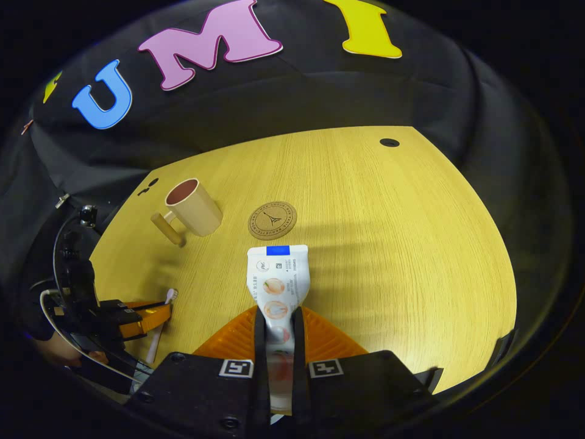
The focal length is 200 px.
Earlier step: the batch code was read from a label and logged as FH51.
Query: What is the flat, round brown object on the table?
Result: A coaster
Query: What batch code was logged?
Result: The batch code logged was FH51.
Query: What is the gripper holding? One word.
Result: Packet
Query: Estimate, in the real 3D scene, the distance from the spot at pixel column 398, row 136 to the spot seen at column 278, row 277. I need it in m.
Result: 0.560 m
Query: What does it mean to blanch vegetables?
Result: Boil briefly, then chill in ice water
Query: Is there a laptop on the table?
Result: No, there isn't one.
